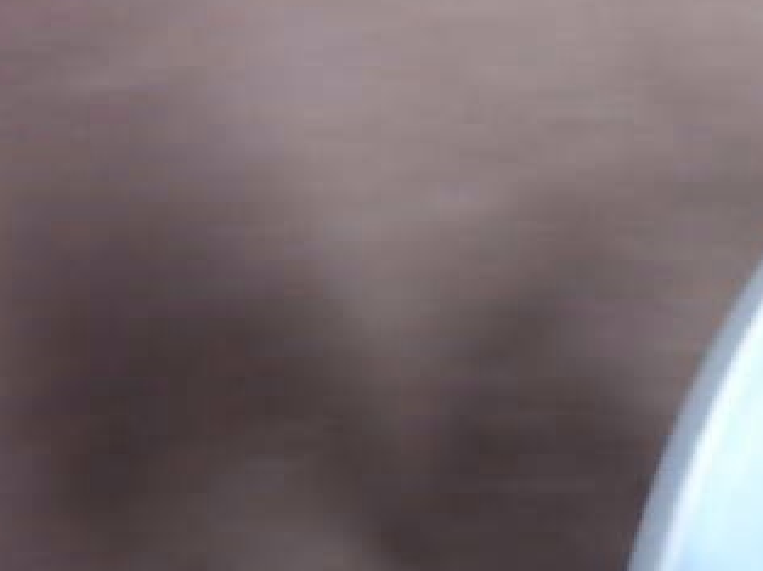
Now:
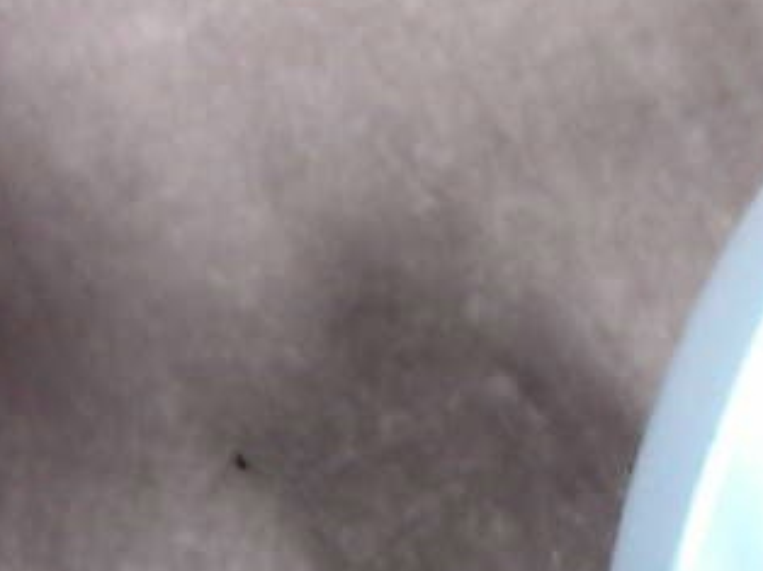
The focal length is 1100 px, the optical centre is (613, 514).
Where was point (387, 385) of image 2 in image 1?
hidden
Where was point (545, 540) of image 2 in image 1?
out of view
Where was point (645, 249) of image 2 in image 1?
out of view
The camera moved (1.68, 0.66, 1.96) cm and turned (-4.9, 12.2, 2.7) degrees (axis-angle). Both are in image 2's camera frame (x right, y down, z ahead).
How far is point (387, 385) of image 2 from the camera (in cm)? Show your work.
Same point in image 1: hidden, so can't triangulate
Estimated depth ≈ 26.5 cm
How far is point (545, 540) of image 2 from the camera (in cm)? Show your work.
Same point in image 1: out of view, so can't triangulate
Estimated depth ≈ 27.4 cm
